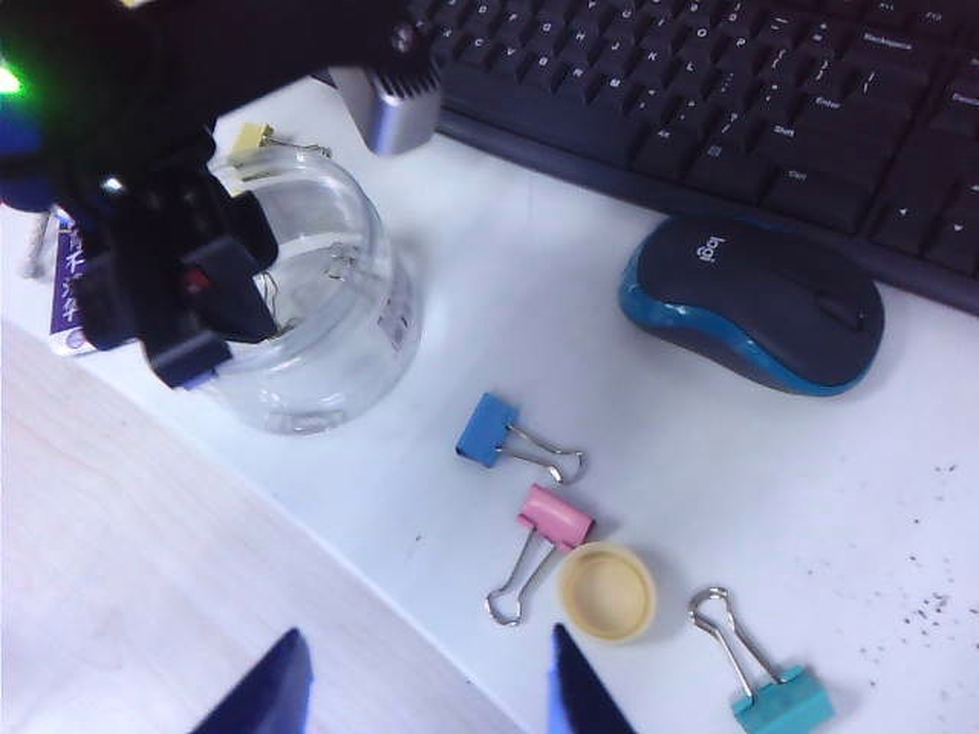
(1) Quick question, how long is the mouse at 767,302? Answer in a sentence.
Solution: That's around 9.4 cm.
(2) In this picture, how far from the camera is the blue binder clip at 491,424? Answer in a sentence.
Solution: It's roughly 27.3 cm from the lens.
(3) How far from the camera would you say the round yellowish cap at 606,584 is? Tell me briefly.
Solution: Roughly 24.2 cm from the viewpoint.
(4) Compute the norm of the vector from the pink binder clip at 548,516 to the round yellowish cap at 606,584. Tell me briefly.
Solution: 3.1 cm
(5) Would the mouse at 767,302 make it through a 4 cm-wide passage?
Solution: Nope.
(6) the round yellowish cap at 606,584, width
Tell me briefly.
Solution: Something like 3.2 cm.
